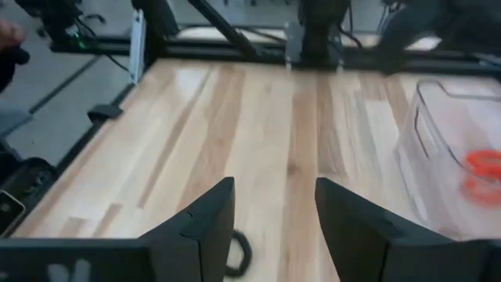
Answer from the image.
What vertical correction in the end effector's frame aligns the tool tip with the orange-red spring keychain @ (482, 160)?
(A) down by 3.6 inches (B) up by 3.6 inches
A
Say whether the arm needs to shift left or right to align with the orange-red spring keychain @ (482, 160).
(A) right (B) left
A
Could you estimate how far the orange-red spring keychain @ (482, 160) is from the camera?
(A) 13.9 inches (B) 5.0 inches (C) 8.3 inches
A
